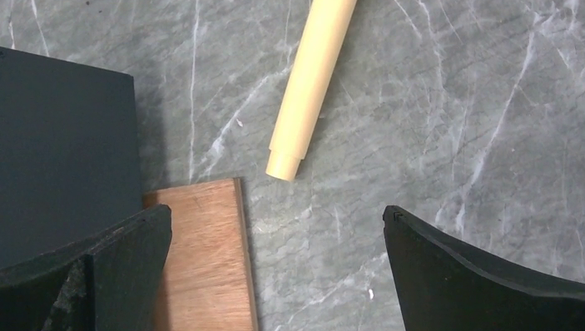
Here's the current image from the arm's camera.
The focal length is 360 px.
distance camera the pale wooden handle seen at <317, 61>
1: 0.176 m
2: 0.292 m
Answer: 2: 0.292 m
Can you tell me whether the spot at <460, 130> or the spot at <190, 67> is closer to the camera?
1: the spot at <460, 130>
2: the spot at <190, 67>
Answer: 1: the spot at <460, 130>
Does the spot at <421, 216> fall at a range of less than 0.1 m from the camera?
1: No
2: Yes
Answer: 1: No
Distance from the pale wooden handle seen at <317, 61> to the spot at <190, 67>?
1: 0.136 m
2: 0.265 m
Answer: 1: 0.136 m
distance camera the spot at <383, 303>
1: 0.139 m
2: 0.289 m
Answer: 2: 0.289 m
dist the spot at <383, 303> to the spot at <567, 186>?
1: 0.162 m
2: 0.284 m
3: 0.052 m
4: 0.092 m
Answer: 1: 0.162 m
